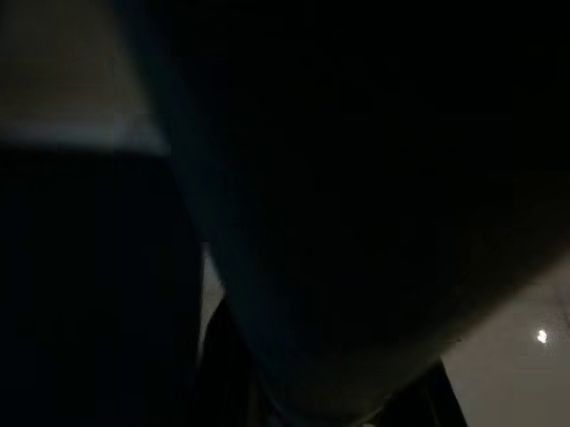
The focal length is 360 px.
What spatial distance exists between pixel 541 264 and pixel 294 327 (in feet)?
0.144

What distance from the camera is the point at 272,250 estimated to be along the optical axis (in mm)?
51

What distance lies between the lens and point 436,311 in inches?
2.22

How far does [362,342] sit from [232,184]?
3.2 cm

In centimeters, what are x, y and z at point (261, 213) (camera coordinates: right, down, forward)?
(-0.3, 0.0, 4.9)

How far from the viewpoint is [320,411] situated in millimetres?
66

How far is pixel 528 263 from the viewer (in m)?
0.058

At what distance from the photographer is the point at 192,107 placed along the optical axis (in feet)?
0.156

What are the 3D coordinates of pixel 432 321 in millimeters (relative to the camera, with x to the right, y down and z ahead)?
(25, 17, 57)

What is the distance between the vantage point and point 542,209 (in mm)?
48

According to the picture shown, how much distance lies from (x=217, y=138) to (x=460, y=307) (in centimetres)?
4.7

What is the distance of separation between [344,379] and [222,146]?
0.044 metres

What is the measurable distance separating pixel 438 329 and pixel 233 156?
44 mm

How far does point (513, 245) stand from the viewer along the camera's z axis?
0.052m

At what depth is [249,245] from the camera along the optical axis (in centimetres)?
5.3

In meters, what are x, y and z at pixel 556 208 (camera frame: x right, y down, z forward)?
(0.038, -0.001, 0.048)

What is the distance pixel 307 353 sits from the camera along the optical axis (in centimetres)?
5.8

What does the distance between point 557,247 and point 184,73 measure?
0.063 meters
